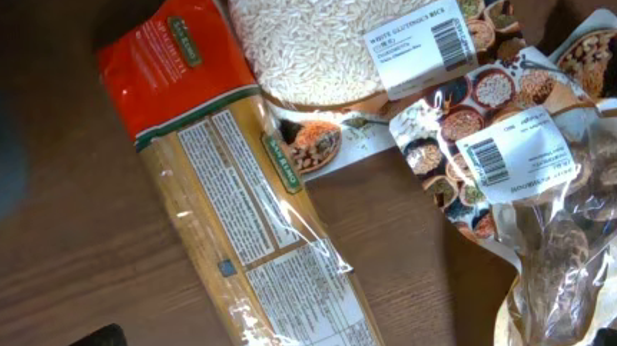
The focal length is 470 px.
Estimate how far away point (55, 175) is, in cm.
28.1
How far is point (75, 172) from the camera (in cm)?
28.1
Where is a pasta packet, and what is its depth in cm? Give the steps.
Position in the image: (265, 253)
Edge pixels: (189, 257), (311, 201)
Size in pixels = sqrt((311 - 189)**2 + (257 - 201)**2) = 134 px
Real size ~ 7.2 cm
Depth = focal length * real size / size in pixels = 470 * 7.2 / 134 = 25.3 cm
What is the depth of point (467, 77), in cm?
22.5
